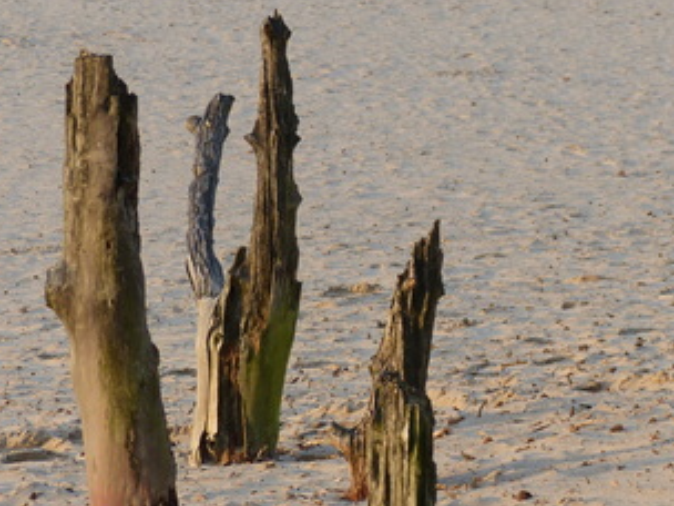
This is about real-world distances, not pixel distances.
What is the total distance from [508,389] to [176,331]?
2937 mm

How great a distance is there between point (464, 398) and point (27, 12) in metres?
21.6

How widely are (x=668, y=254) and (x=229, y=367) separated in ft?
22.9

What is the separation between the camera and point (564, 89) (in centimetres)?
3185

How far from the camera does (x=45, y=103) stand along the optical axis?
3147 centimetres

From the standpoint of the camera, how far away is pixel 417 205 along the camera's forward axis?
80.9 feet

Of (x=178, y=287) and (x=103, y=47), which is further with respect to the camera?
(x=103, y=47)

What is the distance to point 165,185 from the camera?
26234 mm

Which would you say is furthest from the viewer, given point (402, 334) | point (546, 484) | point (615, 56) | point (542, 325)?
point (615, 56)

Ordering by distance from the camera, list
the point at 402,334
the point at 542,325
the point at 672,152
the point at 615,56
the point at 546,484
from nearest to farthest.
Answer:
the point at 402,334
the point at 546,484
the point at 542,325
the point at 672,152
the point at 615,56

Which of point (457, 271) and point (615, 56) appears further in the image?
point (615, 56)

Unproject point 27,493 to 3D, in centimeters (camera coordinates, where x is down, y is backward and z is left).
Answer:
(98, -1495, 126)

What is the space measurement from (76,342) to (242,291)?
282cm

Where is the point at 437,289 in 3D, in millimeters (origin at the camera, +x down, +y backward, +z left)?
(114, -11355, -314)

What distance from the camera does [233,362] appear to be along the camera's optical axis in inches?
611

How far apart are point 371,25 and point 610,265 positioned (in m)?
15.5

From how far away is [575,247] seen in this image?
22463 mm

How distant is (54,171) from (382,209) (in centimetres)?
340

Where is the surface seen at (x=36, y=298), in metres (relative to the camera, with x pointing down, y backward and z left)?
(0.26, -20.88, 1.71)

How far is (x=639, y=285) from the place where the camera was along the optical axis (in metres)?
20.7

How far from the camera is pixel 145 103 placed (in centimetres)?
3104

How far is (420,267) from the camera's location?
11.1 m

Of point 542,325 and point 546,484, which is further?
point 542,325
